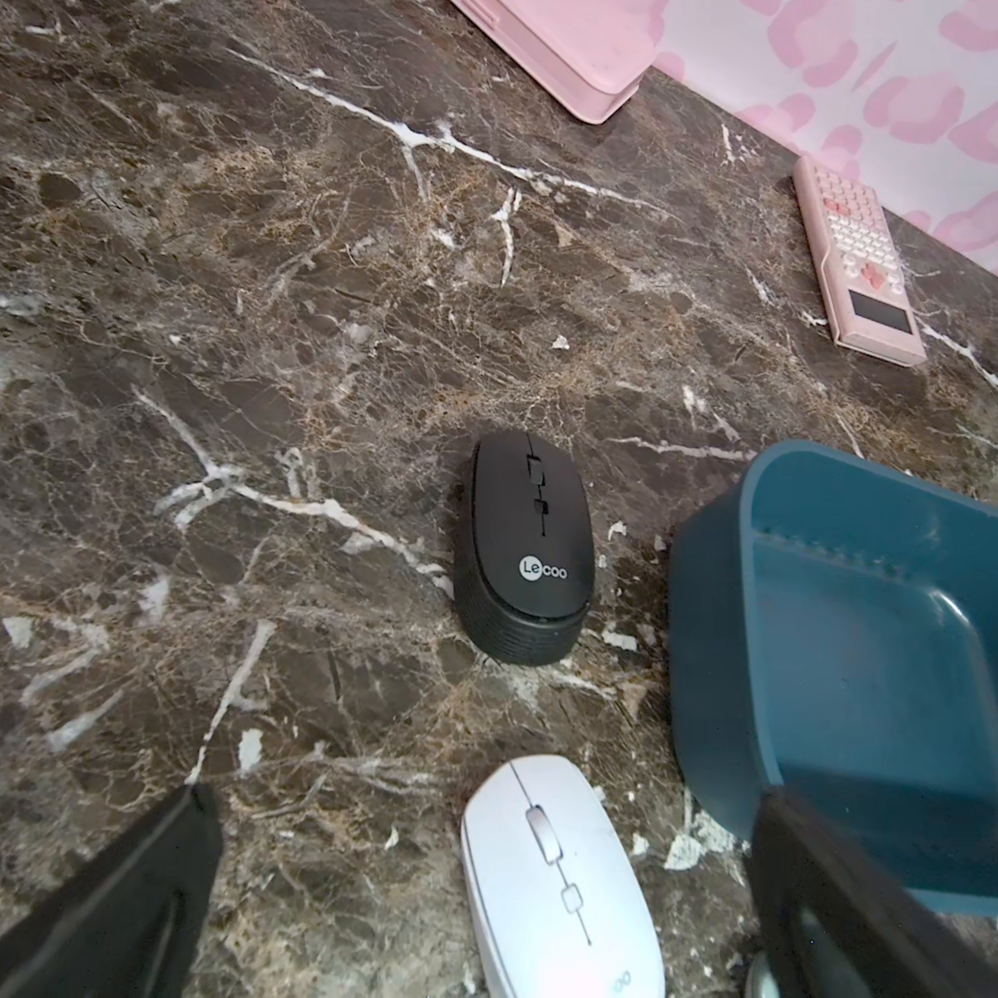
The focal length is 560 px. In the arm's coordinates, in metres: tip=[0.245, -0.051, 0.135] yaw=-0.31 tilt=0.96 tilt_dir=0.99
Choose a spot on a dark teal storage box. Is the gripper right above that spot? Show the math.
Dark teal storage box: at (906, 670)
Spot straight below the gripper: (359, 795)
Offset right in the image ≈ 0.292 m
Offset up in the image ≈ 0.053 m
Image right, in the arm's axes = (cos(yaw), sin(yaw)) = (cos(-0.31), sin(-0.31)) = (0.952, -0.305)
Image up, in the arm's axes = (-sin(yaw), cos(yaw)) = (0.305, 0.952)
Move = offset right * image right + offset up * image up = 0.292 * (0.952, -0.305) + 0.053 * (0.305, 0.952) = (0.294, -0.039) m
Target = tip + move = (0.245, -0.051) + (0.294, -0.039) = (0.539, -0.090) m
Length of the move = sqrt(0.294^2 + (-0.039)^2) = 0.297 m
Lined up (within 0.02 m)? 0.297 >= 0.02, so no
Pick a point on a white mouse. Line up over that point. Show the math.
White mouse: at (567, 937)
Spot straight below the gripper: (359, 795)
Offset right in the image ≈ 0.065 m
Offset up in the image ≈ -0.039 m
Image right, in the arm's axes = (cos(yaw), sin(yaw)) = (cos(-0.31), sin(-0.31)) = (0.952, -0.305)
Image up, in the arm's axes = (-sin(yaw), cos(yaw)) = (0.305, 0.952)
Move = offset right * image right + offset up * image up = 0.065 * (0.952, -0.305) + (-0.039) * (0.305, 0.952) = (0.050, -0.057) m
Target = tip + move = (0.245, -0.051) + (0.050, -0.057) = (0.295, -0.108) m
Length of the move = sqrt(0.050^2 + (-0.057)^2) = 0.076 m
Lined up before moving (within 0.02 m)? 0.076 >= 0.02, so no
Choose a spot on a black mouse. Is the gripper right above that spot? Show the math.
Black mouse: at (523, 545)
Spot straight below the gripper: (359, 795)
Offset right in the image ≈ 0.052 m
Offset up in the image ≈ 0.083 m
Image right, in the arm's axes = (cos(yaw), sin(yaw)) = (cos(-0.31), sin(-0.31)) = (0.952, -0.305)
Image up, in the arm's axes = (-sin(yaw), cos(yaw)) = (0.305, 0.952)
Move = offset right * image right + offset up * image up = 0.052 * (0.952, -0.305) + 0.083 * (0.305, 0.952) = (0.075, 0.063) m
Target = tip + move = (0.245, -0.051) + (0.075, 0.063) = (0.320, 0.012) m
Length of the move = sqrt(0.075^2 + 0.063^2) = 0.098 m
Lined up (within 0.02 m)? 0.098 >= 0.02, so no
